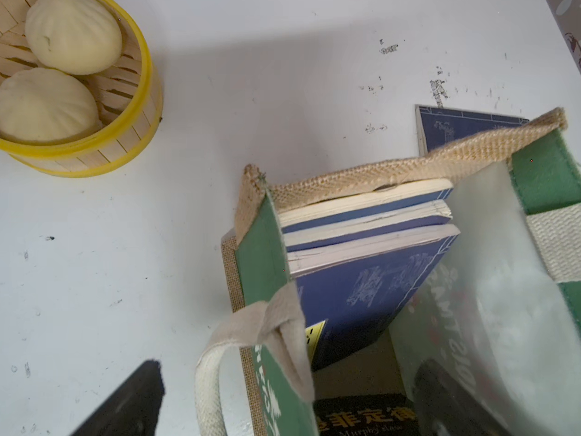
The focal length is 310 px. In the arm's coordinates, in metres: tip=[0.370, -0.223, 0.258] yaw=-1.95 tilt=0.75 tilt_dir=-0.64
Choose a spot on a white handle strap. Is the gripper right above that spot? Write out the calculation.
White handle strap: pixel (269, 324)
Where the gripper would land: (277, 362)
Gap right in the image ≈ -0.003 m
Gap up in the image ≈ 0.012 m
Image right, in the arm's axes = (cos(yaw), sin(yaw)) = (cos(-1.95), sin(-1.95)) = (-0.370, -0.929)
Image up, in the arm's axes = (-sin(yaw), cos(yaw)) = (0.929, -0.370)
Move = gap right × image right + gap up × image up = -0.003 × (-0.370, -0.929) + 0.012 × (0.929, -0.370) = (0.012, -0.002) m
Target = tip + move = (0.370, -0.223) + (0.012, -0.002) = (0.382, -0.225) m
Length of the move = √(0.012² + (-0.002)²) = 0.012 m
Lined up (within 0.02 m)? 0.012 < 0.02, so yes
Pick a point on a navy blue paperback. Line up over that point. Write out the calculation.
Navy blue paperback: pixel (355, 295)
Where the gripper would land: (277, 362)
Gap right in the image ≈ 0.082 m
Gap up in the image ≈ 0.018 m
Image right, in the arm's axes = (cos(yaw), sin(yaw)) = (cos(-1.95), sin(-1.95)) = (-0.370, -0.929)
Image up, in the arm's axes = (-sin(yaw), cos(yaw)) = (0.929, -0.370)
Move = gap right × image right + gap up × image up = 0.082 × (-0.370, -0.929) + 0.018 × (0.929, -0.370) = (-0.014, -0.083) m
Target = tip + move = (0.370, -0.223) + (-0.014, -0.083) = (0.356, -0.306) m
Length of the move = √((-0.014)² + (-0.083)²) = 0.084 m
Already lined up (within 0.02 m)? 0.084 ≥ 0.02, so no
